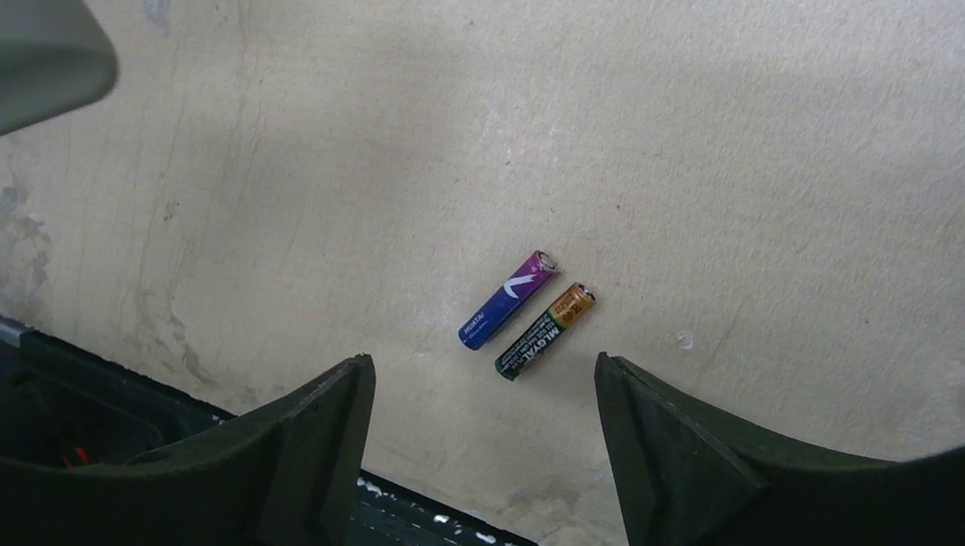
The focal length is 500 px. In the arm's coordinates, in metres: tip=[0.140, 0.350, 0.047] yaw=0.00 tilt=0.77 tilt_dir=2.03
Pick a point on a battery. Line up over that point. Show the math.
Battery: pixel (534, 273)
Going straight down, the gripper lands at: (515, 345)
Offset right in the picture ~ 0.007 m
Offset up in the picture ~ 0.026 m
Picture right, in the arm's axes = (cos(yaw), sin(yaw)) = (cos(0.00), sin(0.00)) = (1.000, 0.000)
Picture up, in the arm's axes = (-sin(yaw), cos(yaw)) = (0.000, 1.000)
Move = offset right * picture right + offset up * picture up = 0.007 * (1.000, 0.000) + 0.026 * (0.000, 1.000) = (0.007, 0.026) m
New position = tip + move = (0.140, 0.350) + (0.007, 0.026) = (0.147, 0.376) m
Length of the move = sqrt(0.007**2 + 0.026**2) = 0.027 m
Already lined up (within 0.02 m)? 0.027 >= 0.02, so no
